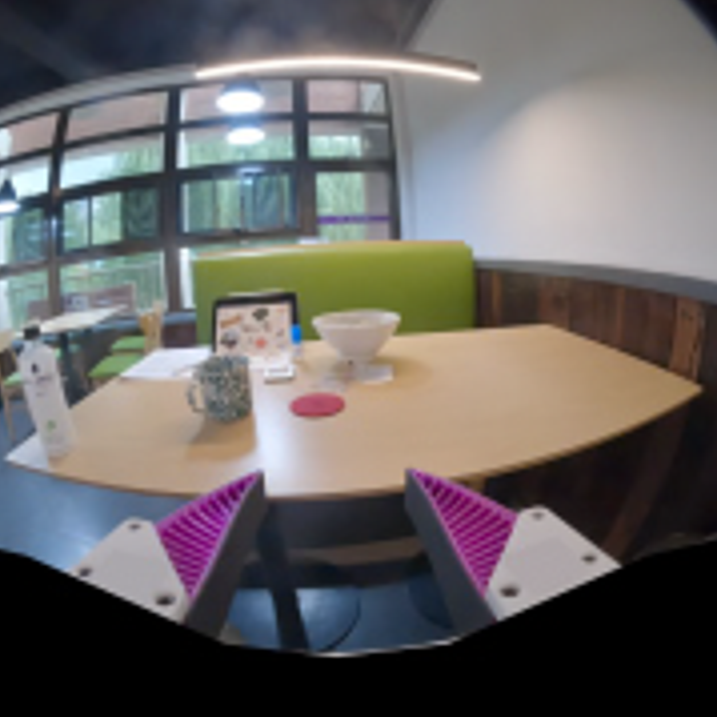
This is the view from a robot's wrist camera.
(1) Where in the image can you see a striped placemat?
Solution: no striped placemat in this image
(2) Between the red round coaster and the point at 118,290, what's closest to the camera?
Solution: the red round coaster
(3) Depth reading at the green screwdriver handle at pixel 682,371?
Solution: not in view
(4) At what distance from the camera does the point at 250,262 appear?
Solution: about 1408 mm
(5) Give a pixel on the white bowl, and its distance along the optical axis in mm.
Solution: 358,338, 725 mm
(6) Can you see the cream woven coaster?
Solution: no
